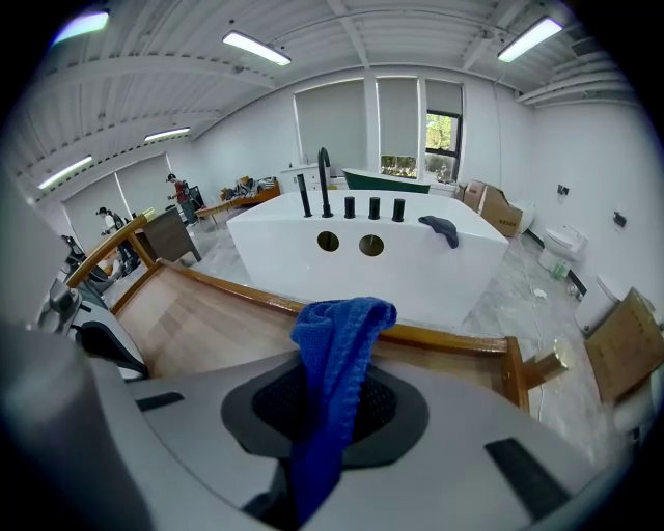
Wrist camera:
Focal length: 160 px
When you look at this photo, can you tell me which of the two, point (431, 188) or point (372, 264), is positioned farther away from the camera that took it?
Point (431, 188).
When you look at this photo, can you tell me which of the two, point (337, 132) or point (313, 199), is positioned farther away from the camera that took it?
Point (337, 132).
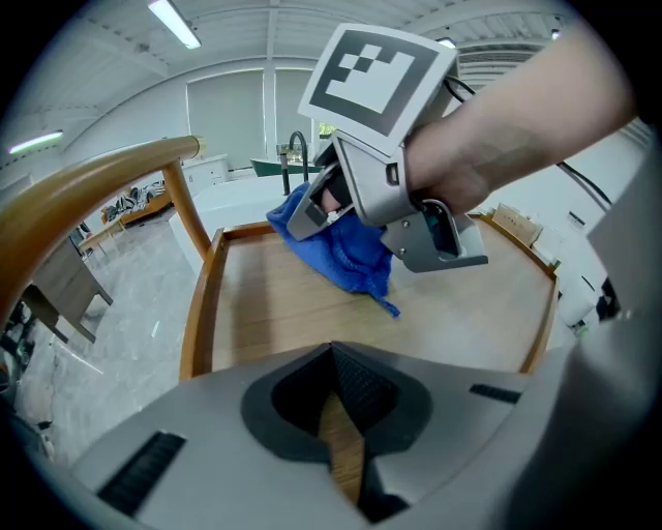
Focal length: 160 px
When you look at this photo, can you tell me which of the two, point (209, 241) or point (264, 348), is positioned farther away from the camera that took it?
Point (209, 241).
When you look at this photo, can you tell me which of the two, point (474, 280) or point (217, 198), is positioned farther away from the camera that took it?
Point (217, 198).
